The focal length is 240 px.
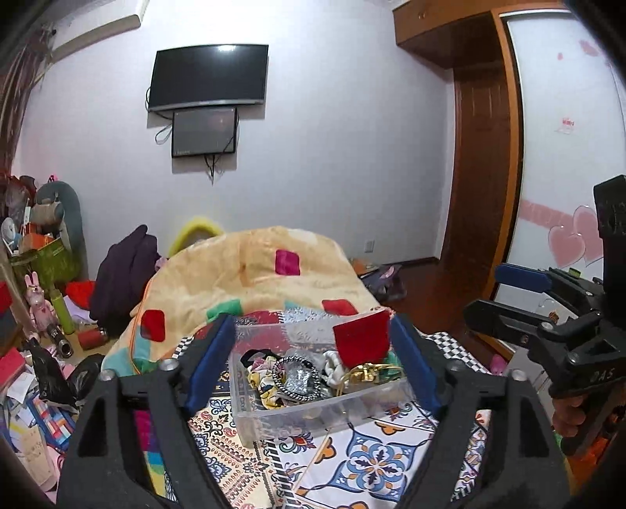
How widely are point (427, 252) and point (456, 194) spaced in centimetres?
66.6

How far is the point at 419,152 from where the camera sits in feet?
5.990

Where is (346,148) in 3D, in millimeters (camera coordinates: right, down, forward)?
(232, -746, 1594)

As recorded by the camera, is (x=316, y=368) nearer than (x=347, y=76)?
Yes

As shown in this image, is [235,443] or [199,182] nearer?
[235,443]

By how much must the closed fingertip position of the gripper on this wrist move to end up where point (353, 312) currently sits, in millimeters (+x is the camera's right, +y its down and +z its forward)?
(110, 128, 506)

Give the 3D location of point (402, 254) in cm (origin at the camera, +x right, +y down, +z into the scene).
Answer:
(82.5, 1.8, 213.2)

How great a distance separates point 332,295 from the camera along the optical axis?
0.719 metres

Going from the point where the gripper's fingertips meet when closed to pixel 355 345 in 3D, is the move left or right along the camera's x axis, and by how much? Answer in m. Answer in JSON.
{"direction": "right", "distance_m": 0.051}

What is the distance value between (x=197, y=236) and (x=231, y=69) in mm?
1084

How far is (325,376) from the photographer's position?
0.945ft

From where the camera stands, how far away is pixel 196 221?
1399 mm

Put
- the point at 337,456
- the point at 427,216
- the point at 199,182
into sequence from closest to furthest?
1. the point at 337,456
2. the point at 199,182
3. the point at 427,216

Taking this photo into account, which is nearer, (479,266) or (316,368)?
(316,368)

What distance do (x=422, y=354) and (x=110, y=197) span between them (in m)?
1.752

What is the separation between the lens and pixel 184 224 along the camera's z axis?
1385mm

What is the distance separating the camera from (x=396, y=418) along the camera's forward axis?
0.860ft

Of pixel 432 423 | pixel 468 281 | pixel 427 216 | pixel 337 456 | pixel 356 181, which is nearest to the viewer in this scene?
pixel 337 456

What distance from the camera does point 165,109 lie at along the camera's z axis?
103.0cm

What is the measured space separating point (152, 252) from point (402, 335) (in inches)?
36.74

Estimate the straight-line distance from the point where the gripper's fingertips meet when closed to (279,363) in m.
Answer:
0.191

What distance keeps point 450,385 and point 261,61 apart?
164.9 centimetres

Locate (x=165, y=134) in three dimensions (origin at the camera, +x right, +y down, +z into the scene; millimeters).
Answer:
(-907, -725, 1140)

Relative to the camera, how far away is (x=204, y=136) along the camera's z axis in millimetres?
1176

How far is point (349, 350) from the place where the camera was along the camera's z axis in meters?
0.274

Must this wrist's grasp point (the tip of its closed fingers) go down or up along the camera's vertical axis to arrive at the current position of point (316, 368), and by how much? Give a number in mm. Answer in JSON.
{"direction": "down", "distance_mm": 111}

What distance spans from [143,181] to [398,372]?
1605 mm
